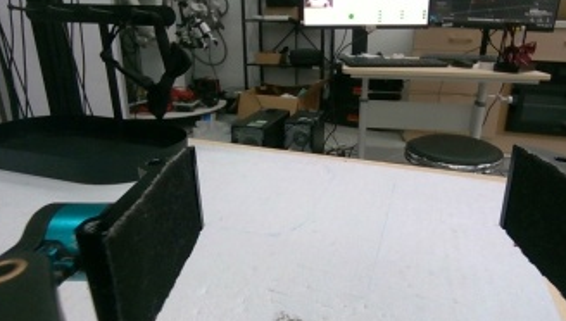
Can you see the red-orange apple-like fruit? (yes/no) no
The black oval tray near (76, 147) is how far from the camera? around 0.56 m
Depth check: is the spot at pixel (14, 21) in front of the spot at pixel (385, 107) from the camera's point of view? (yes/no) yes
depth of the spot at pixel (223, 12) around 3.48 m
